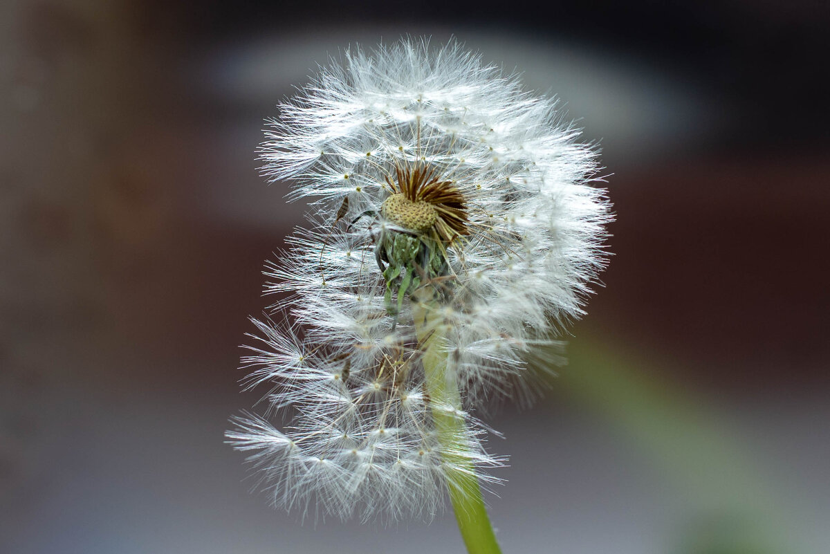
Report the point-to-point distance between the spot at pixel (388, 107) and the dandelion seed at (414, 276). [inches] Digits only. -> 0.7
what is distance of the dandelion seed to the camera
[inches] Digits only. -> 3.5
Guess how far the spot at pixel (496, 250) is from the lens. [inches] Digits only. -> 3.7
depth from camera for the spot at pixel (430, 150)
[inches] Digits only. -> 3.7
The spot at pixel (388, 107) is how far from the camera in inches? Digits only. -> 3.7
